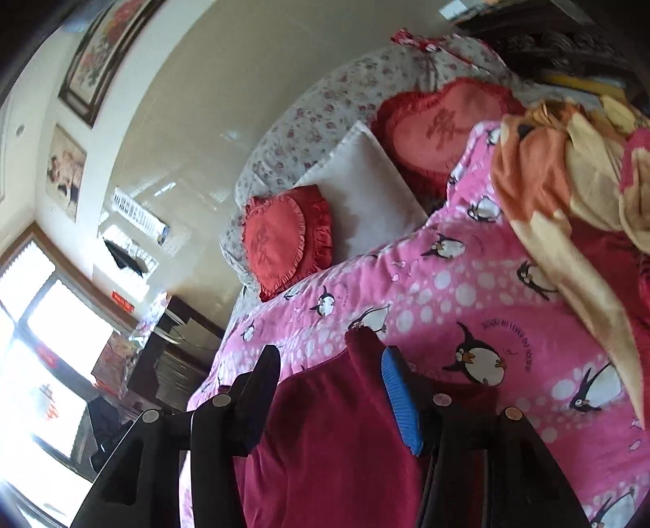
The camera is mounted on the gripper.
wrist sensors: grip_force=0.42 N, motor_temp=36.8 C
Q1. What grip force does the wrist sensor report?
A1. 0.42 N

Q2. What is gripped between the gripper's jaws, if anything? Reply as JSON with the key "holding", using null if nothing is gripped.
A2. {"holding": null}

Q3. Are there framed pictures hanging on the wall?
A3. Yes, framed pictures are hanging on the wall.

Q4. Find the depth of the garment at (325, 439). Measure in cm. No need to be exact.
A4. Approx. 21 centimeters.

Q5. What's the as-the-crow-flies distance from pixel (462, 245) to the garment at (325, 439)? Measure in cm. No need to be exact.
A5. Approx. 24 centimeters.

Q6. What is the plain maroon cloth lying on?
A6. The pink penguin-print bedding

